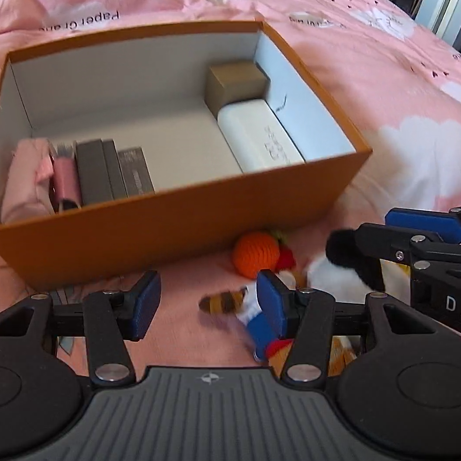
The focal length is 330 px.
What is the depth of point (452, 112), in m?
0.276
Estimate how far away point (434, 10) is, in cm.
228.8
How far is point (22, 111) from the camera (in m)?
0.318
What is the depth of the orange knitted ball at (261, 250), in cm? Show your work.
True size ≈ 4.2 cm
Endpoints: (233, 264), (278, 243)
Size in the image = √((278 - 233)² + (264 - 243)²) = 50 px
Depth = focal length × true size / size in the image = 330 × 4.2 / 50 = 27.7 cm
